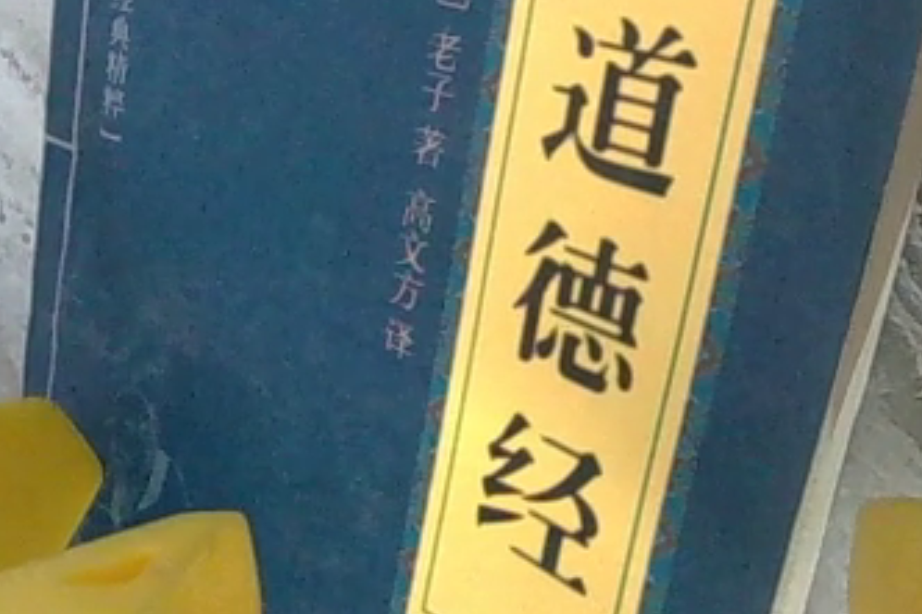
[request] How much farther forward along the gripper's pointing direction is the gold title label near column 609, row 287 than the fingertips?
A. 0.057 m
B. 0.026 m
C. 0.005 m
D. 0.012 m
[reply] B
